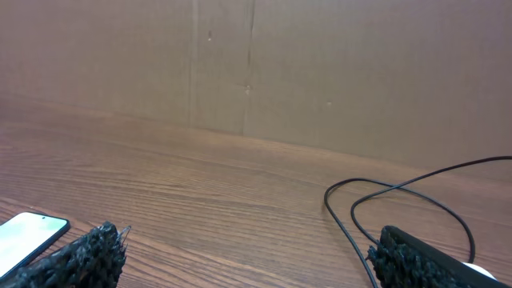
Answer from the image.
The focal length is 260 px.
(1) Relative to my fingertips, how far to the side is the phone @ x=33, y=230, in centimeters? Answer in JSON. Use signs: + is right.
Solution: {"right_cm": -27}
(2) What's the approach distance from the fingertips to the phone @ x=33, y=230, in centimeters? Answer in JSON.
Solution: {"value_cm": 17}
